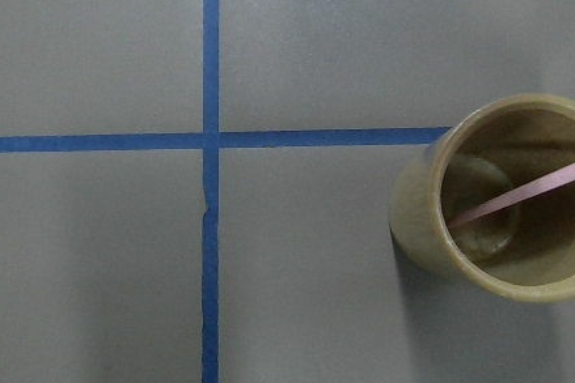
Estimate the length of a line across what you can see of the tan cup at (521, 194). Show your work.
Real size ≈ 8.1 cm
Endpoints: (490, 290), (553, 96)
Size in the image = sqrt((553 - 490)^2 + (290 - 96)^2) = 204 px
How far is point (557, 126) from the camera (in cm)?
25.8
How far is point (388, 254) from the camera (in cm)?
36.5
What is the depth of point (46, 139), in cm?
38.2
